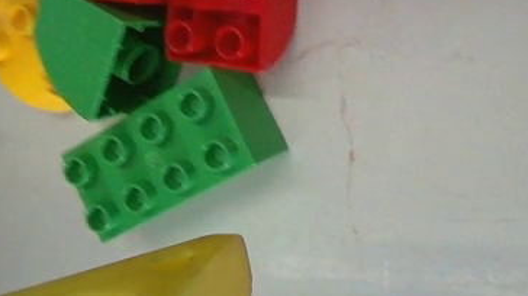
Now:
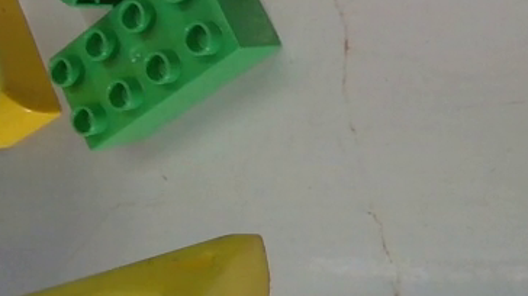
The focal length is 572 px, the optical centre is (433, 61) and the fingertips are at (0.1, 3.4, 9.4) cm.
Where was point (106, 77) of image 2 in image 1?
[121, 180]
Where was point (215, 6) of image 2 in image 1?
[231, 124]
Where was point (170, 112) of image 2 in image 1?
[180, 207]
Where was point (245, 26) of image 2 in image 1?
[258, 139]
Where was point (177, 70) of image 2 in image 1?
[193, 179]
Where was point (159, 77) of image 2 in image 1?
[176, 186]
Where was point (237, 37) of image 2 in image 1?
[251, 151]
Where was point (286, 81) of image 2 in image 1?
[293, 183]
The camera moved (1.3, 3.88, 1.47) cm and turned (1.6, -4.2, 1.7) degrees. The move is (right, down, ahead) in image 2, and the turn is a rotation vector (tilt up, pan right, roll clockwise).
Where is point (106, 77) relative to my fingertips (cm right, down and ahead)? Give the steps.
Same point in image 1: (121, 180)
Lens distortion: small
Corrected for the turn = (121, 180) rotated by (-1.6, 4.2, -1.7) degrees = (175, 201)
Shift in y = 201 − 77 = 124 px
Pixels from centre = 201 − 61 = 140 px
Depth = (focal length × move down − pixels from centre × move ahead) ÷ shift = (572 × 3.88 − 140 × 1.47) ÷ 124 = (2219.36 − 205.8) ÷ 124 = 2013.56 ÷ 124 = 16.2 cm
Right of the camera = (x − centre x) × depth ÷ focal length = (106 − 433) × 16.2 ÷ 572 = -9.3 cm
Down from the camera = (y − centre y) × depth ÷ focal length = (77 − 61) × 16.2 ÷ 572 = 0.5 cm
From the fingertips = (right, down, depth) − fingertips = (-9.3, 0.5, 16.2) − (0.1, 3.4, 9.4) = (-9.4, -2.9, 6.8) cm
Would the fingertips close on that exact spot? no
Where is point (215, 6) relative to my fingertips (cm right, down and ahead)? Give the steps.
Same point in image 1: (231, 124)
Lens distortion: small
Corrected for the turn = (231, 124) rotated by (-1.6, 4.2, -1.7) degrees = (279, 144)
Shift in y = 144 − 6 = 138 px
Pixels from centre = 144 − 61 = 83 px
Depth = (focal length × move down − pixels from centre × move ahead) ÷ shift = (572 × 3.88 − 83 × 1.47) ÷ 138 = (2219.36 − 122.01) ÷ 138 = 2097.35 ÷ 138 = 15.2 cm
Right of the camera = (x − centre x) × depth ÷ focal length = (215 − 433) × 15.2 ÷ 572 = -5.8 cm
Down from the camera = (y − centre y) × depth ÷ focal length = (6 − 61) × 15.2 ÷ 572 = -1.5 cm
From the fingertips = (right, down, depth) − fingertips = (-5.8, -1.5, 15.2) − (0.1, 3.4, 9.4) = (-5.9, -4.9, 5.8) cm
Would the fingertips close on that exact spot? no
